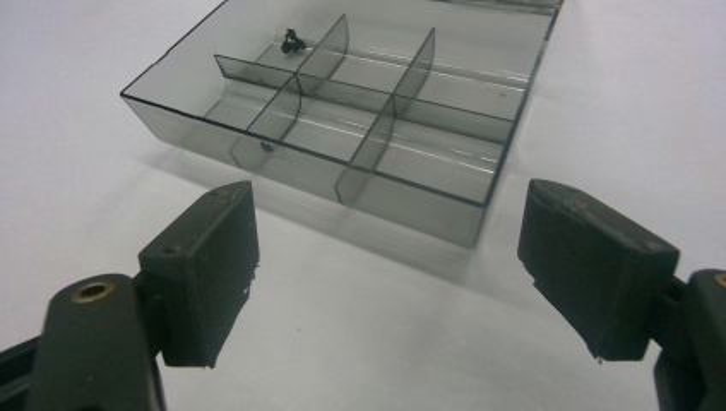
Pixel (274,348) appears at a camera distance of 15.1 centimetres.
In this image, the depth of pixel (172,218) is roughly 19.3 centimetres.
Pixel (112,88) appears at a camera distance of 26.4 centimetres.
The z-distance from the camera to pixel (617,295) is 6.8 centimetres.
The range from the camera to pixel (173,120) is 17.6 centimetres.
In this photo, of pixel (458,374) and pixel (675,108), the more distant one is pixel (675,108).
